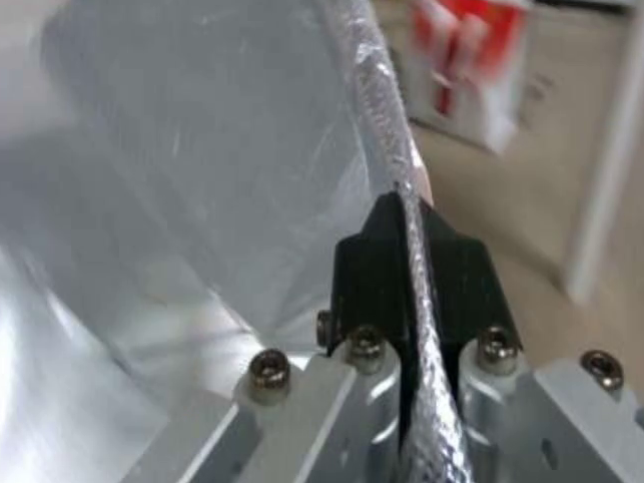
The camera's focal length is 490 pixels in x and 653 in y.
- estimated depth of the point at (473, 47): 116 cm
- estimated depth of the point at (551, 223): 100 cm
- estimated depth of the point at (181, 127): 21 cm
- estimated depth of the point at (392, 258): 12 cm
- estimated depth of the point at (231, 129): 20 cm
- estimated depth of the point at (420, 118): 133 cm
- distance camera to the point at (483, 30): 114 cm
